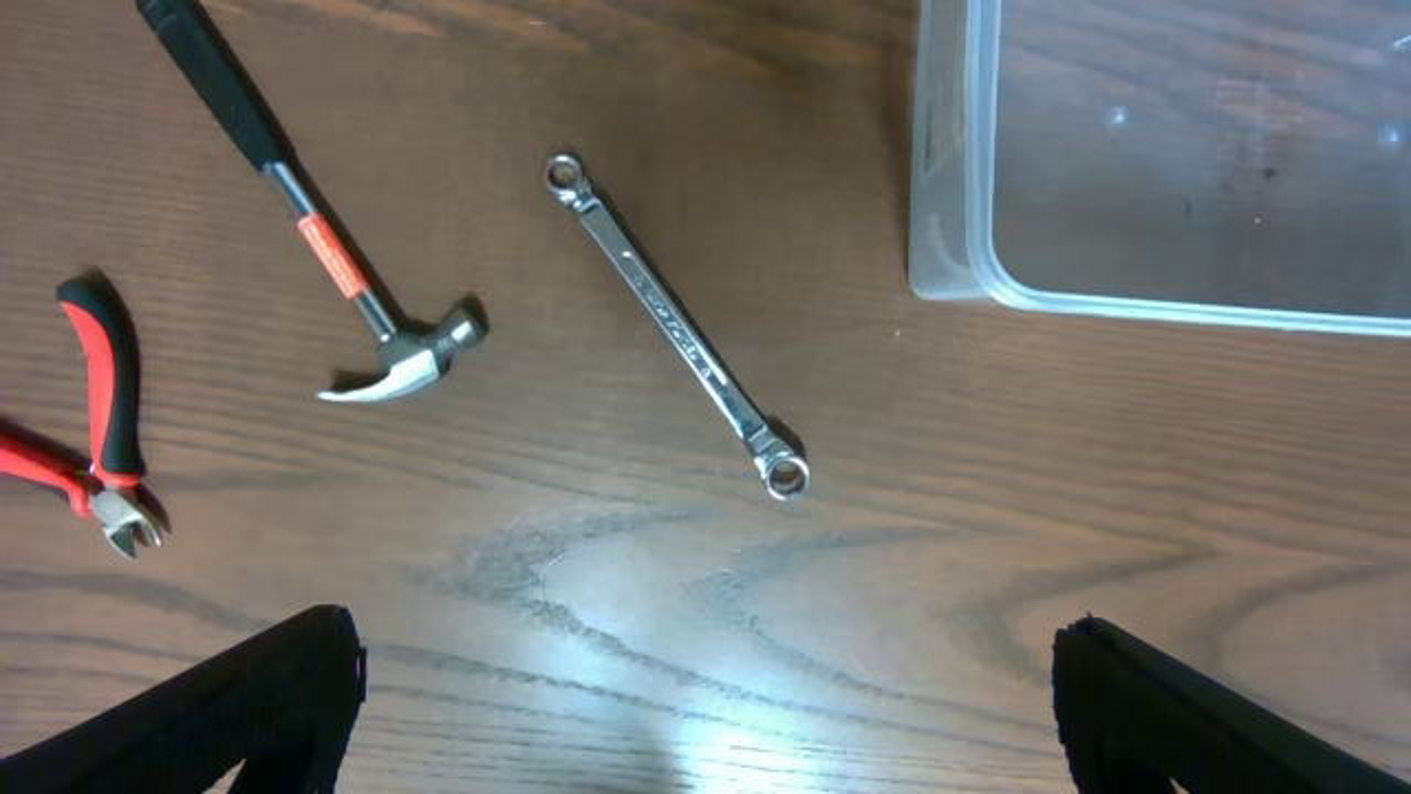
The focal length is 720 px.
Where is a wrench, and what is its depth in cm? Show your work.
Position in the image: (781, 464)
Edges: (556, 157), (800, 495)
Apparent span = √((800 − 556)² + (495 − 157)²) = 417 px
True span ≈ 17.0 cm
Distance = focal length × true span / apparent span = 720 × 17.0 / 417 = 29.4 cm
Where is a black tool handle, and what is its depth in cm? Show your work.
Position in the image: (91, 301)
Edges: (87, 274), (133, 485)
Apparent span = √((133 − 87)² + (485 − 274)²) = 216 px
True span ≈ 8.7 cm
Distance = focal length × true span / apparent span = 720 × 8.7 / 216 = 29.0 cm
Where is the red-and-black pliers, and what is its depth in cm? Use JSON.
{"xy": [100, 488], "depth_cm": 28.1}
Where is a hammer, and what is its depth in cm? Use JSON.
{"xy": [419, 353], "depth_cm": 27.9}
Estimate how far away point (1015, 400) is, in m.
0.300
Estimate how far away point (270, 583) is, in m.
0.290
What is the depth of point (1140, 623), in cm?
30.5
